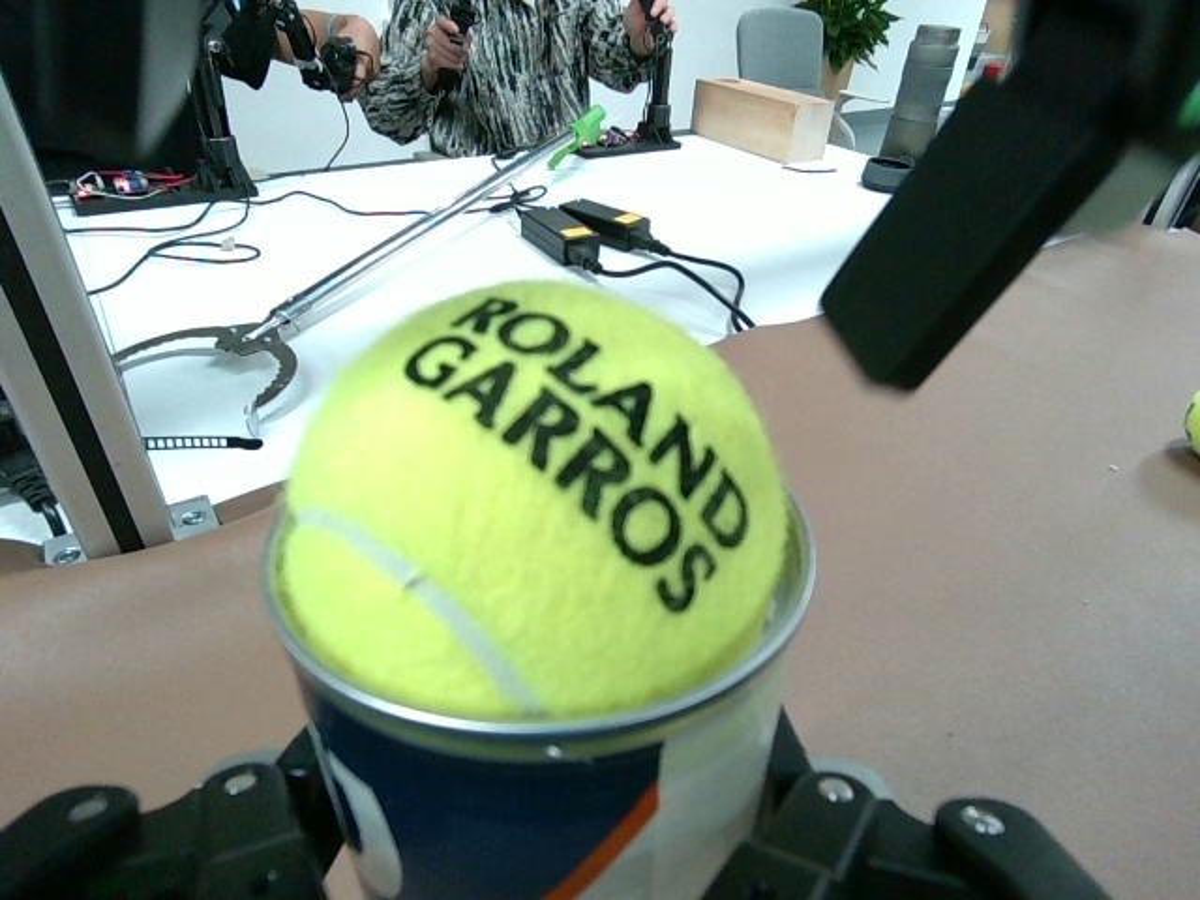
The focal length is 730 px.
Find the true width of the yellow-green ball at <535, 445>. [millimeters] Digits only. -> 62
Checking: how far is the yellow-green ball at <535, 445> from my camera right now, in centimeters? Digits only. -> 8.2
